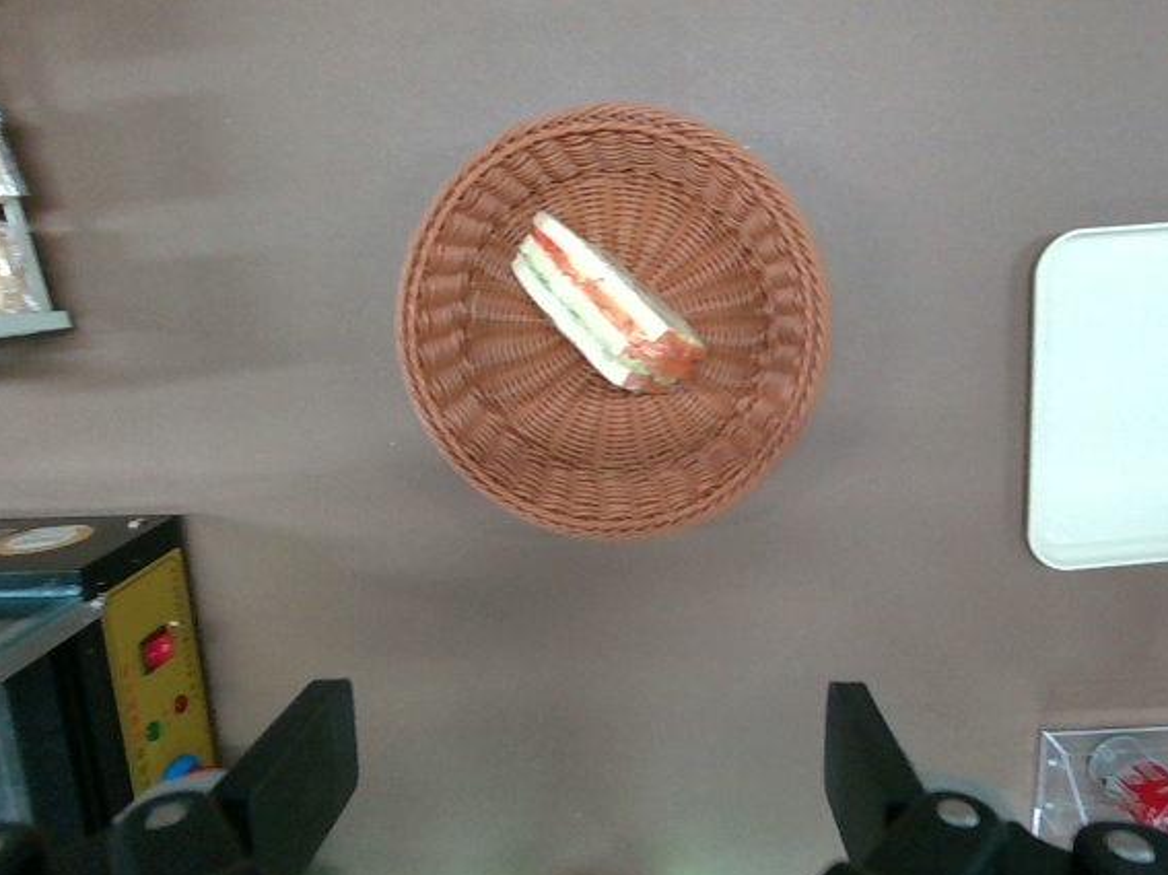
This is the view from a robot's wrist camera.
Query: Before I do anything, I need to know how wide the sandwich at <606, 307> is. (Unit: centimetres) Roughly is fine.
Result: 5 centimetres
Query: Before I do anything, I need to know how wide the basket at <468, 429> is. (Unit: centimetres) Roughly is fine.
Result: 29 centimetres
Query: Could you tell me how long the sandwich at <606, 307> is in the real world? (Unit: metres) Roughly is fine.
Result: 0.14 metres
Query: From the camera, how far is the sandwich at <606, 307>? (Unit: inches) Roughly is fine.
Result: 19 inches
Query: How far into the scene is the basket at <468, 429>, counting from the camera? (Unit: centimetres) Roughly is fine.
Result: 58 centimetres
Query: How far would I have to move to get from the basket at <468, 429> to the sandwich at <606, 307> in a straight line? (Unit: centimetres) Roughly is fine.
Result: 16 centimetres
